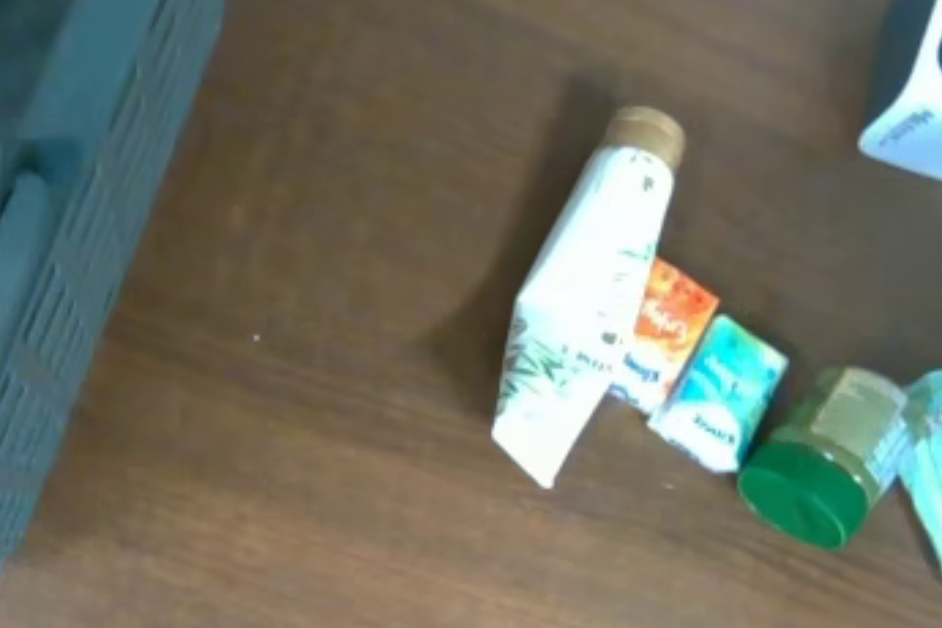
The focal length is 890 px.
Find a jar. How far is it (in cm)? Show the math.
Pixel: (820, 473)
Opposite edges: (776, 526), (897, 385)
Apparent size = sqrt((897 - 776)**2 + (526 - 385)**2) = 186 px
Real size ~ 10.0 cm
Depth = focal length * real size / apparent size = 890 * 10.0 / 186 = 47.8 cm
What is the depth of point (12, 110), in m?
0.450
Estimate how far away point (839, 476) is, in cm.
45.8
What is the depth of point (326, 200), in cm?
49.0
